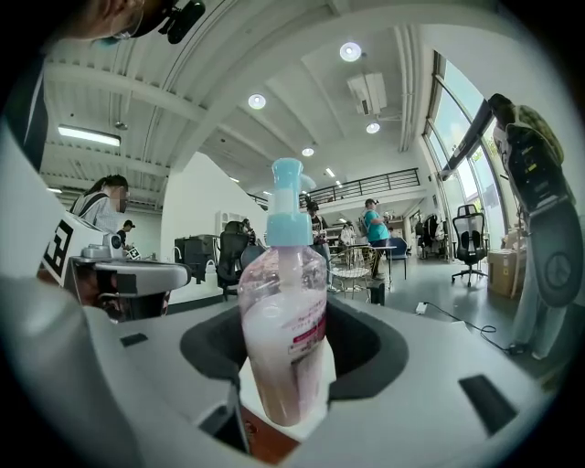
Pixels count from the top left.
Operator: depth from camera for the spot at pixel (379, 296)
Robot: Around 0.318 m.
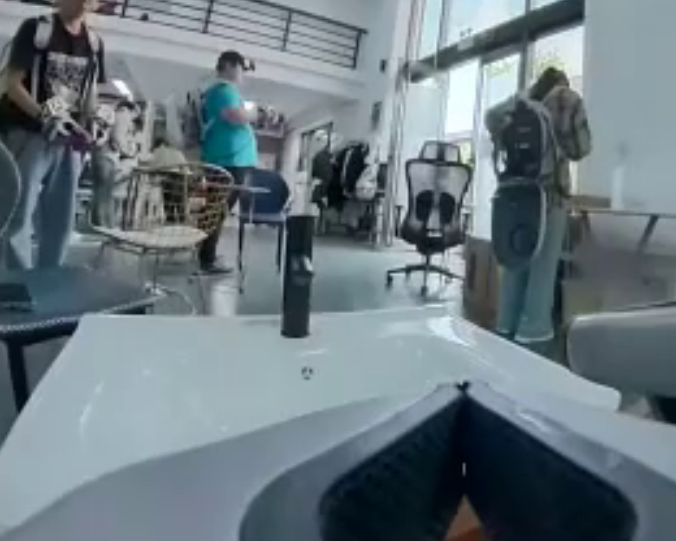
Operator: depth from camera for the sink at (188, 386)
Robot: Around 0.439 m.
